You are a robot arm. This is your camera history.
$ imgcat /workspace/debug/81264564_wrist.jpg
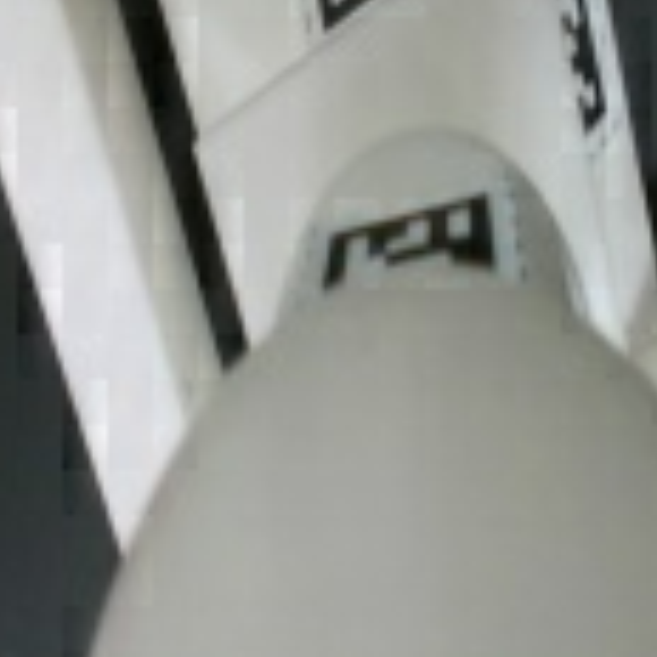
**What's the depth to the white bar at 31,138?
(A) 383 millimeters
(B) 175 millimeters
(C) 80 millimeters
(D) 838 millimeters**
(B) 175 millimeters

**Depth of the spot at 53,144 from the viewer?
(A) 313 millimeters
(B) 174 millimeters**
(B) 174 millimeters

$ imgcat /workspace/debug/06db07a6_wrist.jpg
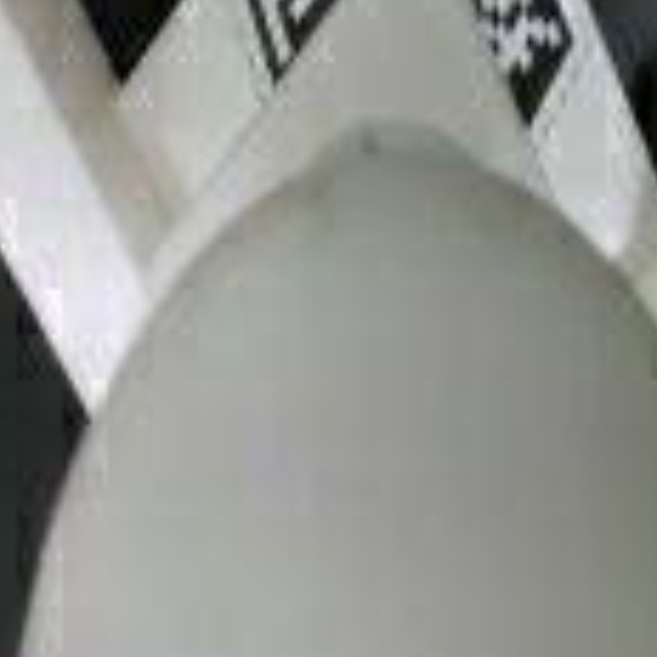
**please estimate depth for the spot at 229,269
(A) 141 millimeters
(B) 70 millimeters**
(B) 70 millimeters

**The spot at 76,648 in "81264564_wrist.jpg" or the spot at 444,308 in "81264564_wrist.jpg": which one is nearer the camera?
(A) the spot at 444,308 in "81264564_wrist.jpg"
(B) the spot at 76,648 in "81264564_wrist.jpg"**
(A) the spot at 444,308 in "81264564_wrist.jpg"

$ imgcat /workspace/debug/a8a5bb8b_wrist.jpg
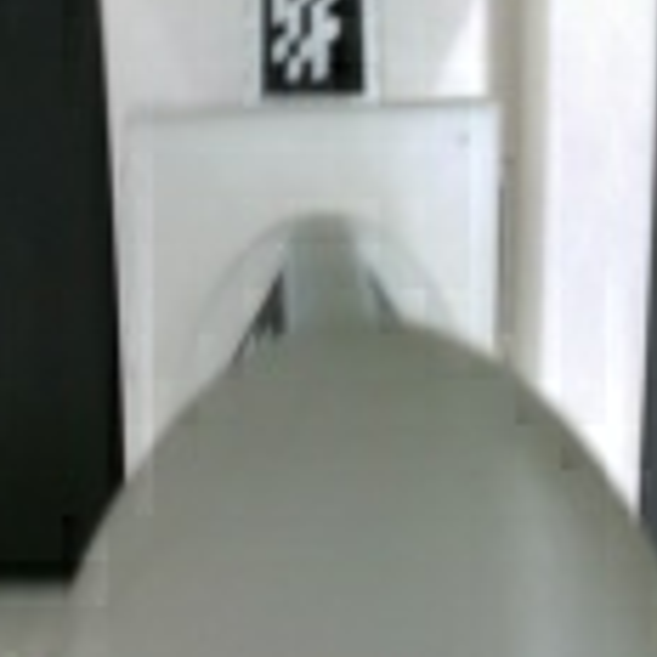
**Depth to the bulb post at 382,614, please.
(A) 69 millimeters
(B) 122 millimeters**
(A) 69 millimeters

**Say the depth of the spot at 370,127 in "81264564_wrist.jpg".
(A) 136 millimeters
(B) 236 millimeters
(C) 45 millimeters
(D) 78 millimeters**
(A) 136 millimeters

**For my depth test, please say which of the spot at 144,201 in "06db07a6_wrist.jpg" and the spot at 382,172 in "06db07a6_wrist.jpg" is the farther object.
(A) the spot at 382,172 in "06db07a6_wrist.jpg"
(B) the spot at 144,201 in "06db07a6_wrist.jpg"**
(B) the spot at 144,201 in "06db07a6_wrist.jpg"

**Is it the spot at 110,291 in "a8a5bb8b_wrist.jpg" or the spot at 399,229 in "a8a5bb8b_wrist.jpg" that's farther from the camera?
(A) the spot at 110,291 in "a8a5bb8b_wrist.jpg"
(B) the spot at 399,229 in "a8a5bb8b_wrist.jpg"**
(A) the spot at 110,291 in "a8a5bb8b_wrist.jpg"

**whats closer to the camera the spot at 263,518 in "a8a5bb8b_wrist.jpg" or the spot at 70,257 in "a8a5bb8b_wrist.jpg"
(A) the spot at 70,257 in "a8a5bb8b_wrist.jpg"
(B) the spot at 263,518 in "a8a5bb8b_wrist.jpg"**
(B) the spot at 263,518 in "a8a5bb8b_wrist.jpg"

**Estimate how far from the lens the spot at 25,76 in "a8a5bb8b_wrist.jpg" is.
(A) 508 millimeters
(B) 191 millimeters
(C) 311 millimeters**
(B) 191 millimeters

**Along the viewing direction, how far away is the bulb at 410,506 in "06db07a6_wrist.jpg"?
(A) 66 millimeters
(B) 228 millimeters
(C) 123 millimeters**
(A) 66 millimeters

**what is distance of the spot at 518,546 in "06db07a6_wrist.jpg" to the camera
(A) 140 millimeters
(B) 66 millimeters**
(B) 66 millimeters

